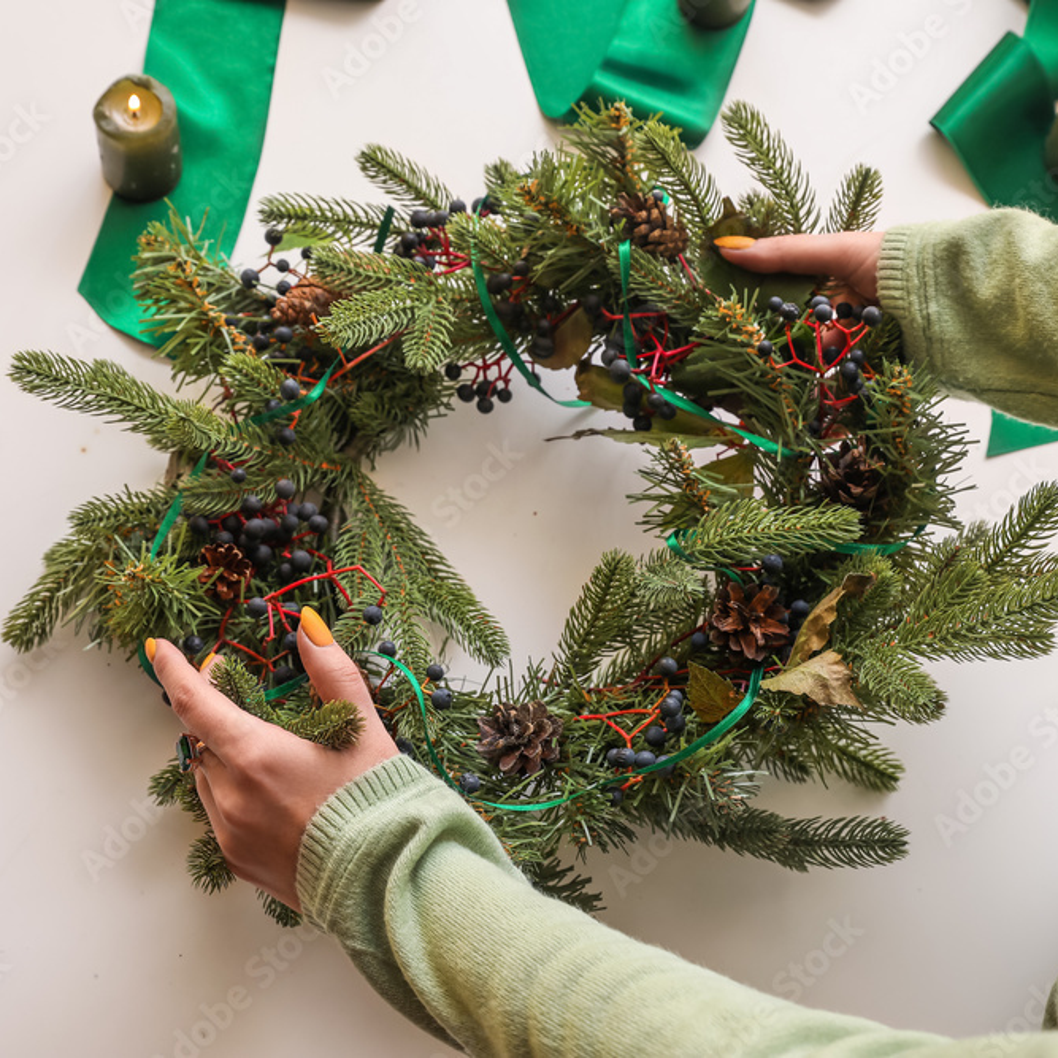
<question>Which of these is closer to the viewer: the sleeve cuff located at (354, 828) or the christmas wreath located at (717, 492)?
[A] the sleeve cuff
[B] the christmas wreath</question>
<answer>A</answer>
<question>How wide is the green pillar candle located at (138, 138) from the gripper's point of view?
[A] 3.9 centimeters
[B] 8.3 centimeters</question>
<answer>A</answer>
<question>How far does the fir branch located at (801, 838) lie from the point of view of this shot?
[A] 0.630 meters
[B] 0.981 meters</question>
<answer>A</answer>
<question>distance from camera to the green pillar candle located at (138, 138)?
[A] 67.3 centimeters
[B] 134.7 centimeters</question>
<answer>A</answer>
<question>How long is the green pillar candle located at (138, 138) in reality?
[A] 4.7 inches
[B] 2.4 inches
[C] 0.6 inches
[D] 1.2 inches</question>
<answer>B</answer>
